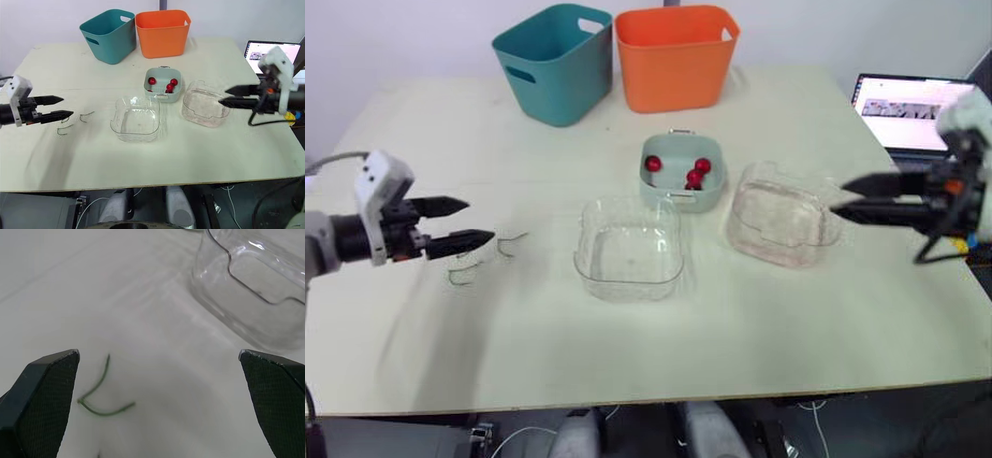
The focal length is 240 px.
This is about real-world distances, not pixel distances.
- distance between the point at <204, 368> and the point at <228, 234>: 20.2 centimeters
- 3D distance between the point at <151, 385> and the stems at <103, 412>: 4.6 centimeters
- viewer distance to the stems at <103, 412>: 18.4 centimeters
